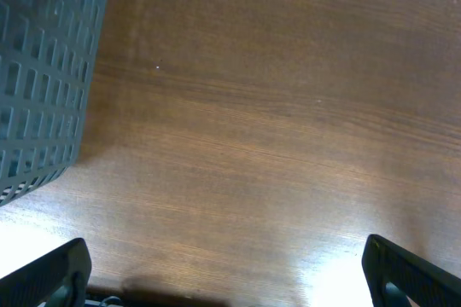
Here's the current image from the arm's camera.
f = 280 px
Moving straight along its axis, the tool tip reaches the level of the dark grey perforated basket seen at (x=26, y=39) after 174mm.
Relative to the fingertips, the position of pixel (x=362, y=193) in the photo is higher.
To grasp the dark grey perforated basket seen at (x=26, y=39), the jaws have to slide left.
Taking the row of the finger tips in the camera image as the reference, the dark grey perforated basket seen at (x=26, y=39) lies above it.
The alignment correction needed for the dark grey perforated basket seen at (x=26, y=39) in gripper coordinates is 168mm to the left and 58mm up.
